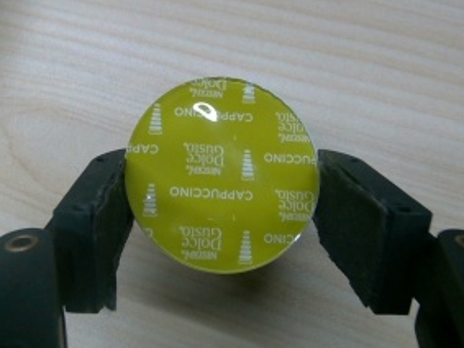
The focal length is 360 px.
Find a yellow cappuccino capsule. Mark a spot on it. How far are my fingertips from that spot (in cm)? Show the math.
Where the fingertips would meet: pixel (219, 171), depth ≈ 11.2 cm
Yellow cappuccino capsule: pixel (222, 178), depth ≈ 8.4 cm
Ahead = object depth − fingertip depth = 8.4 − 11.2 = -2.8 cm
Right of the fingertips ≈ -0.2 cm
Down from the fingertips ≈ 0.0 cm
Total distance = √(ahead² + right² + down²) = √((-2.8)² + (-0.2)² + 0.0²) = 2.8 cm
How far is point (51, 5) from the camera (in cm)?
15.8
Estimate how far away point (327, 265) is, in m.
0.123
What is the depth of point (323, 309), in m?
0.118
